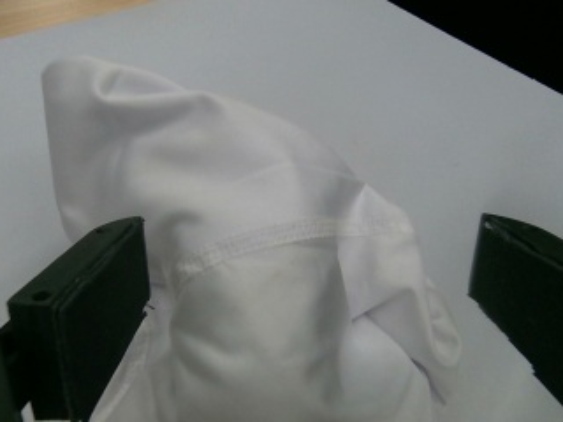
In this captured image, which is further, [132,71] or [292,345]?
[132,71]

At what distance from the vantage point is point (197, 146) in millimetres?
118

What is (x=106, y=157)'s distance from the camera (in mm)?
123

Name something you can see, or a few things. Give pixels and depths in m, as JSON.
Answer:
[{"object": "garment", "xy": [247, 238], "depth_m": 0.102}]

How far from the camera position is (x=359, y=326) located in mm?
125

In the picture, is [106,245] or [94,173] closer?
[106,245]

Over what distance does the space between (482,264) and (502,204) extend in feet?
0.595

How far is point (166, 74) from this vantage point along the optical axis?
264 millimetres

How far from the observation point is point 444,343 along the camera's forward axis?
12.7 cm

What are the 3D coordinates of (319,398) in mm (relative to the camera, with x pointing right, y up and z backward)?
(9, -45, -92)

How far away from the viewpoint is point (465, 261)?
212mm

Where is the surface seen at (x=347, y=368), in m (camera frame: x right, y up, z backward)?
(0.018, -0.043, -0.105)

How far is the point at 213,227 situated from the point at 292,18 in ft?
1.001

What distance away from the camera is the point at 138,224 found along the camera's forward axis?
0.312 ft

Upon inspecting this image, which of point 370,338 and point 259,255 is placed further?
point 370,338

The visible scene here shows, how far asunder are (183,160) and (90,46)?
0.212 metres

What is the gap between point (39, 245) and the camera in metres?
0.170

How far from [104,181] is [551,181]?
286 millimetres
